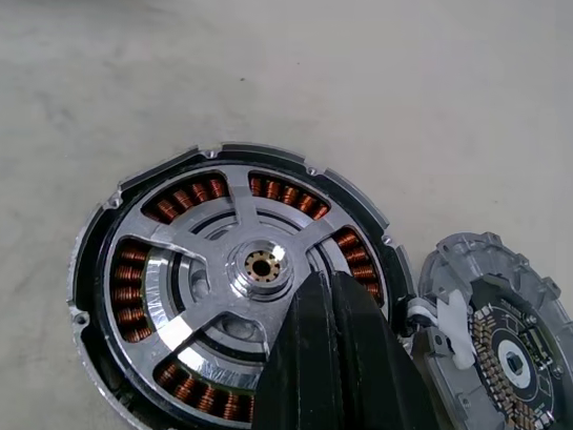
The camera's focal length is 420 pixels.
Prompt: So how far away from us is the spoked rotor located at (240, 278) in this picture?
Response: 9.6 centimetres.

Prompt: So how far away from us is the spot at pixel (245, 355) in this picture?
Response: 9.8 centimetres.

Prompt: So how far away from us is the motor housing located at (236, 321) in this picture?
Response: 9.8 centimetres.

Prompt: So how far away from us is the lid located at (518, 341) in this picture?
Response: 12.7 centimetres.

